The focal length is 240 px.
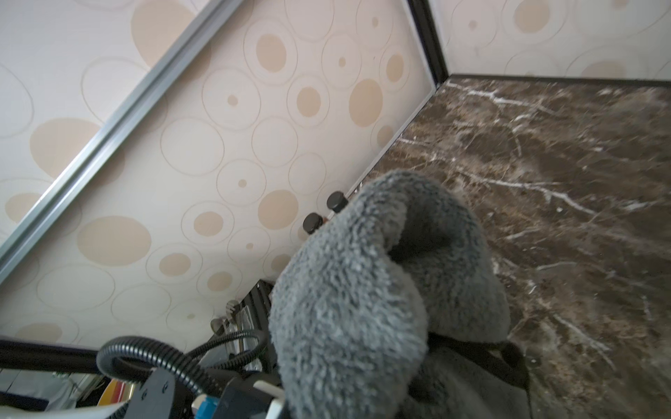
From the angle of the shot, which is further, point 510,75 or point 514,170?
point 510,75

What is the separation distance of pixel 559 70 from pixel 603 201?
283 millimetres

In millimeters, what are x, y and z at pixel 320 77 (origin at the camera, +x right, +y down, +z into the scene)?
(-30, -264, 508)

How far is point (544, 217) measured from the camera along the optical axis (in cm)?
34.2

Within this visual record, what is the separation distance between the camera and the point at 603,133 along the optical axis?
1.146 feet

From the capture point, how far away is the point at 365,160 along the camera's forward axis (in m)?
0.659

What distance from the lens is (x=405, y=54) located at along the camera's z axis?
58.8cm

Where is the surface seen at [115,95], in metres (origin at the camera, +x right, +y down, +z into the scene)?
(-0.341, -0.164, 0.365)

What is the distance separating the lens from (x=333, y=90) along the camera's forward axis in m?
0.535

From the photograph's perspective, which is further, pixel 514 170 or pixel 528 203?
pixel 514 170

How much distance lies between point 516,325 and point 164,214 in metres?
0.612

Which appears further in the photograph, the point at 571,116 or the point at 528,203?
the point at 571,116

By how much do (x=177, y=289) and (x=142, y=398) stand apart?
0.444 m

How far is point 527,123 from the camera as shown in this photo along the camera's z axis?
42.4 centimetres

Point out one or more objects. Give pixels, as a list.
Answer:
- grey fleecy cloth (348, 290)

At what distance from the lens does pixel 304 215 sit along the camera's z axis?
633 mm

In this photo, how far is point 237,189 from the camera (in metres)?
0.518

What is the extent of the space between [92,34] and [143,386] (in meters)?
0.434
